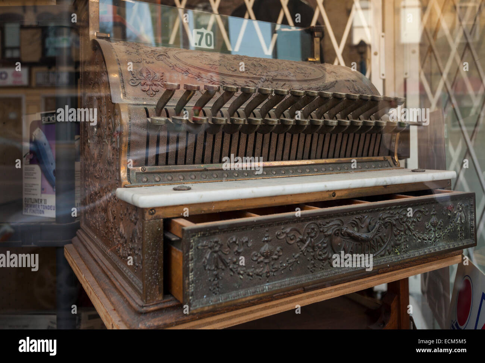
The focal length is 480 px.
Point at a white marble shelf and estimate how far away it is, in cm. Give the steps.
Position in the image: (274, 186)
Edges: (116, 195), (456, 173)
Span in the image = sqrt((456 - 116)^2 + (195 - 173)^2) = 341 px
True span ≈ 41.9 cm
Distance from the camera = focal length * true span / span in the image = 480 * 41.9 / 341 = 59.0 cm
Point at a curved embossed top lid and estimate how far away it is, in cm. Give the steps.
Position in the image: (215, 73)
Edges: (106, 65), (374, 86)
Span in the image = sqrt((374 - 106)^2 + (86 - 65)^2) = 269 px
True span ≈ 39.8 cm
Distance from the camera = focal length * true span / span in the image = 480 * 39.8 / 269 = 71.0 cm
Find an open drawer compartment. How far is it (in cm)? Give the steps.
Position in the image: (309, 243)
Edges: (164, 267), (474, 216)
Span in the image = sqrt((474 - 164)^2 + (267 - 216)^2) = 314 px
True span ≈ 38.0 cm
Distance from the camera = focal length * true span / span in the image = 480 * 38.0 / 314 = 58.1 cm
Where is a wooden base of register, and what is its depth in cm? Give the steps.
Position in the image: (250, 310)
Edges: (93, 301), (460, 260)
Span in the image = sqrt((460 - 93)^2 + (301 - 260)^2) = 369 px
True span ≈ 46.2 cm
Distance from the camera = focal length * true span / span in the image = 480 * 46.2 / 369 = 60.1 cm
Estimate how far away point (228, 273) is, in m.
0.52
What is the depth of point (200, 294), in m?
0.50
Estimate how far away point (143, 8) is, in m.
0.80
